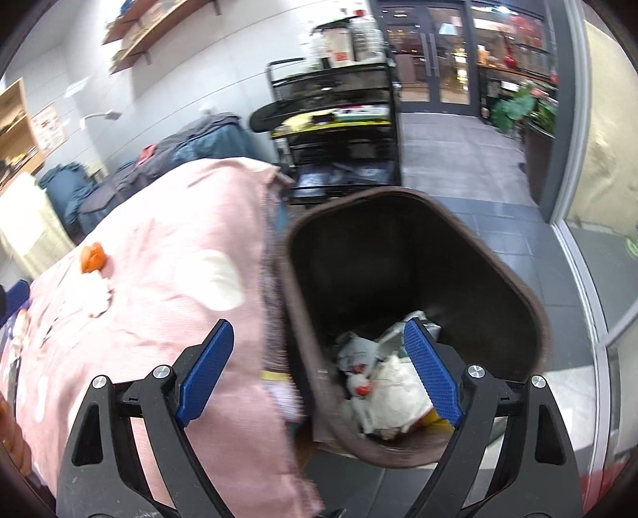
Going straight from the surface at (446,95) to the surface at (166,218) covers 433.4 cm.
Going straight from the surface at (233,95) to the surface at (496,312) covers 147.3 cm.
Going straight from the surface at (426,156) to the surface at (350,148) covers 173.1 cm.
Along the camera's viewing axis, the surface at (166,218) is 28.6 cm out.
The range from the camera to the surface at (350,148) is 70.8 cm.
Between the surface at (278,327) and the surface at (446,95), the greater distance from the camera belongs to the surface at (446,95).
